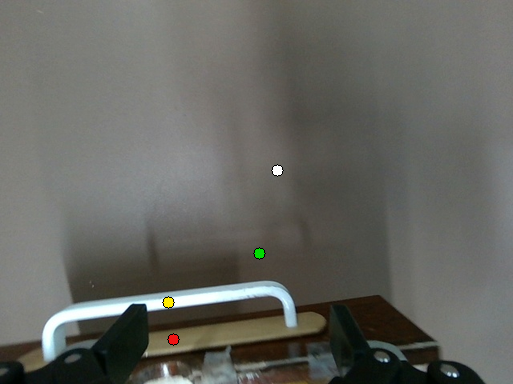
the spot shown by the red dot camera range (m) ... 0.208
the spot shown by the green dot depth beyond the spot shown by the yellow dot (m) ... 0.128
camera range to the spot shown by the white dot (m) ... 0.338
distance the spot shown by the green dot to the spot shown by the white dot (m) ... 0.094
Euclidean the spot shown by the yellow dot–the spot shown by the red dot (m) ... 0.025
